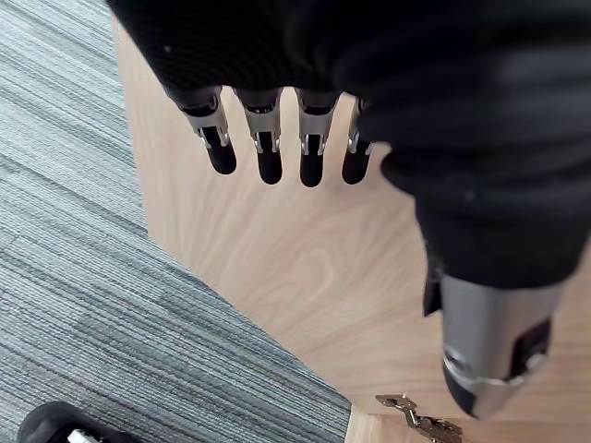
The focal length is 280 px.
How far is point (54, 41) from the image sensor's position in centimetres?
60.5

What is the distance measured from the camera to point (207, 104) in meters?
0.114

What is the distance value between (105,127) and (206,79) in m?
0.618

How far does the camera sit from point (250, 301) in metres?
0.369

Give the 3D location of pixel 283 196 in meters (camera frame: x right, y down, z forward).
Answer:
(-0.014, -0.023, 0.192)

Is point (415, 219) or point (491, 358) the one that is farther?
point (415, 219)

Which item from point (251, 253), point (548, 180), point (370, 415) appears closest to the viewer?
point (548, 180)

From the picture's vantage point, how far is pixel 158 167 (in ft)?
0.855

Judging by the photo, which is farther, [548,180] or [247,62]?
[247,62]

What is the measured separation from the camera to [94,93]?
0.577 meters

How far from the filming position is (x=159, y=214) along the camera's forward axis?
1.108 ft

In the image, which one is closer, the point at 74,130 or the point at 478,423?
the point at 478,423

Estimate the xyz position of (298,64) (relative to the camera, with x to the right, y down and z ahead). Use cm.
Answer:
(-0.1, -3.7, 6.2)

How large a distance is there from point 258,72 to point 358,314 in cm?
21.1

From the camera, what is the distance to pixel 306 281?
0.827 ft

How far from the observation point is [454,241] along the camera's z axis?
0.046m

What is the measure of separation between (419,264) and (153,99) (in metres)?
0.211

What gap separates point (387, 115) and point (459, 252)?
26 mm

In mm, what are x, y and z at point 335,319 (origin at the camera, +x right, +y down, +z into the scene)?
(31, 87, 269)

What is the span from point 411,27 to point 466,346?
5.5 cm

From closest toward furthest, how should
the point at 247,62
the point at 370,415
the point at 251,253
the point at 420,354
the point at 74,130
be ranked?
the point at 247,62 → the point at 420,354 → the point at 251,253 → the point at 370,415 → the point at 74,130

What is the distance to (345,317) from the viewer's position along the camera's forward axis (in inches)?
10.05

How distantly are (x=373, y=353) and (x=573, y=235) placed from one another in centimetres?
26.4
